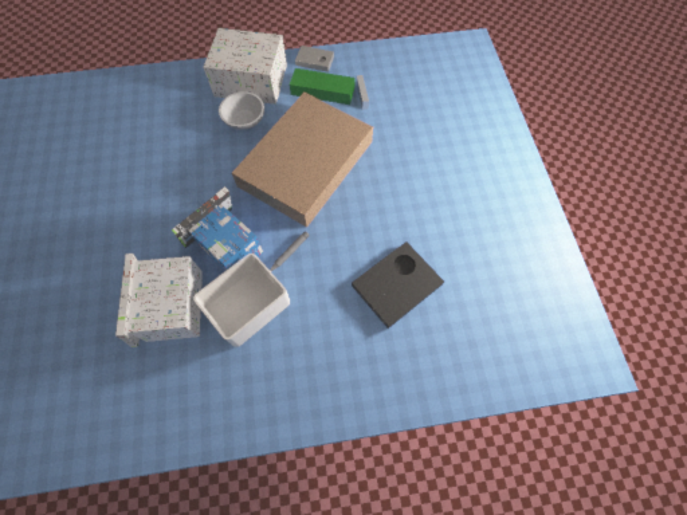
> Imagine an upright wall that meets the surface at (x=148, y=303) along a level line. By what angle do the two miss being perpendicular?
0°
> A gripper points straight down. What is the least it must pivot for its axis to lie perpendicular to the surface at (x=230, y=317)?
0°
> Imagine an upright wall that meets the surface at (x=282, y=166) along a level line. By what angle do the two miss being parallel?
90°
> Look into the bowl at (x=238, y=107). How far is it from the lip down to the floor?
2.8 cm
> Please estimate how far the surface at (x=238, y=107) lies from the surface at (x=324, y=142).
23.8 cm
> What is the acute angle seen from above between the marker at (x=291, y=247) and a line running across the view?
50°
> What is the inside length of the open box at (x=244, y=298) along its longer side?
12.0 cm
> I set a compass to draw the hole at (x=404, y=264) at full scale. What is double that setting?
4.1 cm
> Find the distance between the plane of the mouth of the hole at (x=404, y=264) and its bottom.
1.4 cm
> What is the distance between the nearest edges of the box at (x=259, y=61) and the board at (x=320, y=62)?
2.2 cm
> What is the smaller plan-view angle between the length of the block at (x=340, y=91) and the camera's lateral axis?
12°
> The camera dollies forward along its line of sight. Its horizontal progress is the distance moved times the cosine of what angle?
67°
